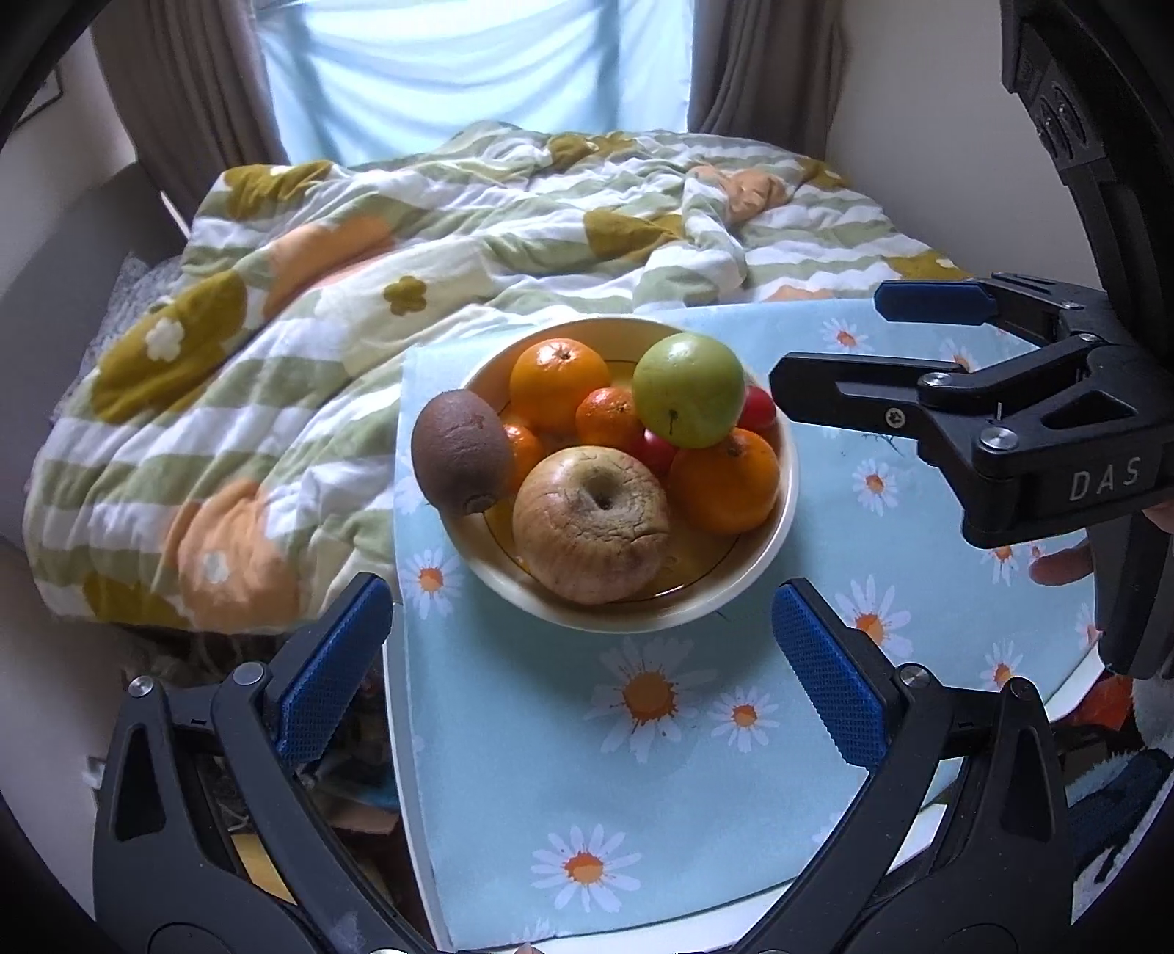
1. To guard the brown kiwi located at [461, 441] against a sideways collision with the large green apple located at [688, 390], on which side of the brown kiwi located at [461, 441] should a bumper go, left or right?
right
2. If I put my fingers on the left side of the brown kiwi located at [461, 441], from the camera's view, are they between the brown kiwi located at [461, 441] and the large green apple located at [688, 390]?
no
